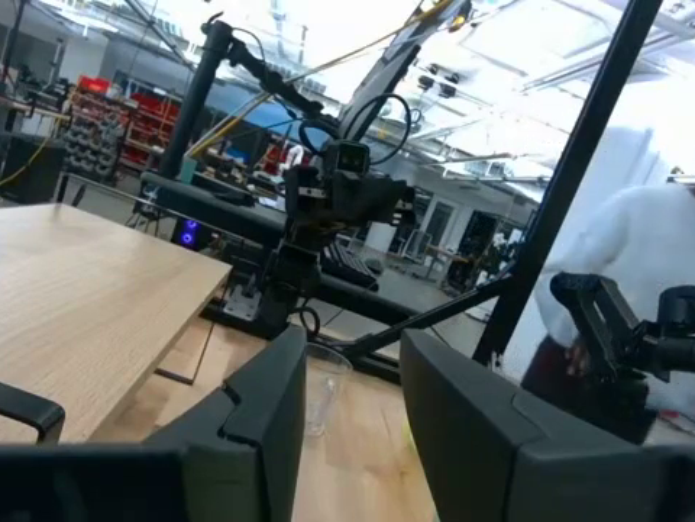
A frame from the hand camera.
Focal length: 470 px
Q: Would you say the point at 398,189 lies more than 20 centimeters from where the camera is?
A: yep
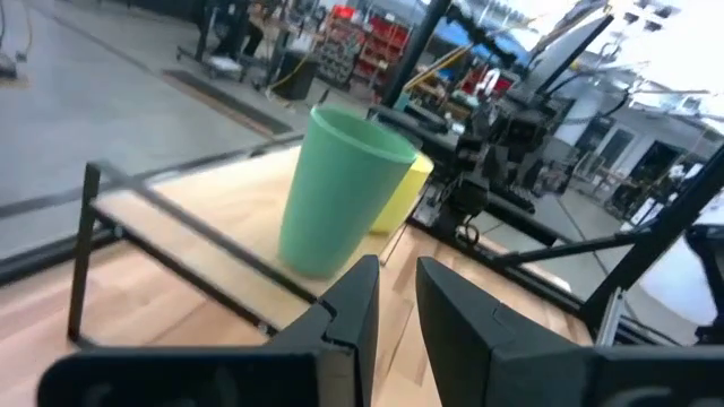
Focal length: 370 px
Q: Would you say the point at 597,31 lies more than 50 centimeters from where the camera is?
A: yep
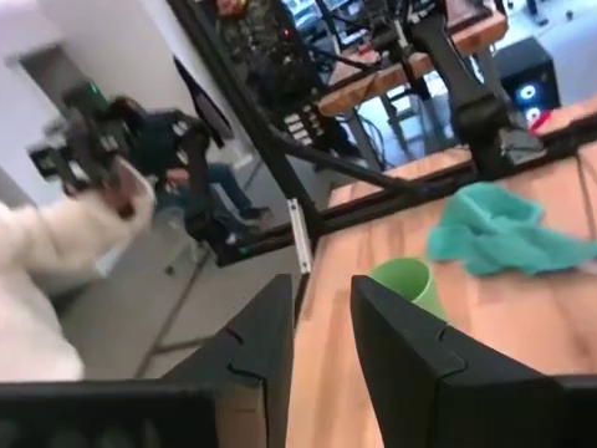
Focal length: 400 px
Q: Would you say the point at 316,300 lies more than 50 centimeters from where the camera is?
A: yep
